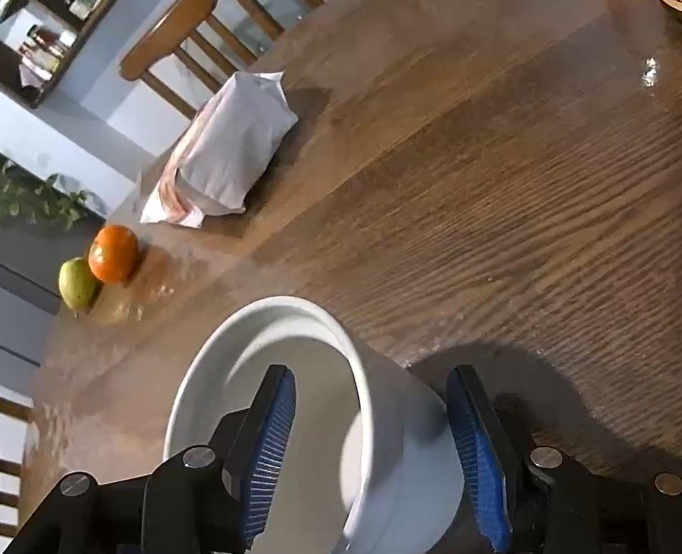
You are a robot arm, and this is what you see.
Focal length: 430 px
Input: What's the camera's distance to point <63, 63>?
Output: 99.3 cm
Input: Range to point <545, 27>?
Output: 18.1 cm
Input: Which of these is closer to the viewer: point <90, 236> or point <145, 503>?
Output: point <145, 503>
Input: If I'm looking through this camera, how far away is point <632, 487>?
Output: 6.6 cm
